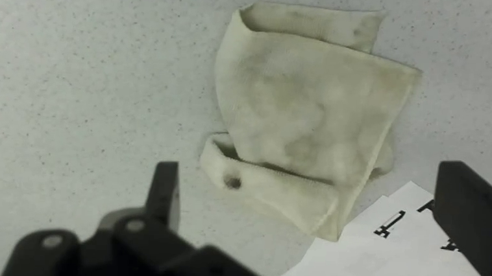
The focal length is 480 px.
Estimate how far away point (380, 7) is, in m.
0.342
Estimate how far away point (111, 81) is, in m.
0.373
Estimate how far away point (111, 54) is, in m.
0.358
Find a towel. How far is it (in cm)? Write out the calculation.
Location: (313, 94)
Opposite edges: (215, 83), (389, 137)
Size in the image = sqrt((389 - 215)**2 + (137 - 83)**2) = 182 px
Physical size ~ 15.2 cm
Distance from the camera = focal length * physical size / size in the image = 480 * 15.2 / 182 = 40.1 cm
